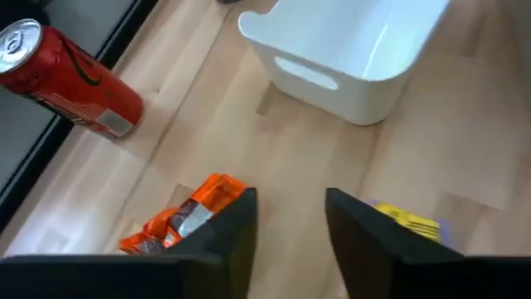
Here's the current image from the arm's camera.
Need the vertical delta between the gripper's pointing axis and the orange candy at (195, 211) in gripper coordinates.
Answer: down by 6.5 centimetres
Where does the orange candy at (195, 211) sit laterally compared with the fingertips?
Answer: left by 7.0 centimetres
How far in the gripper's pointing direction does the orange candy at (195, 211) lie beyond the fingertips?
Answer: about 9.4 centimetres
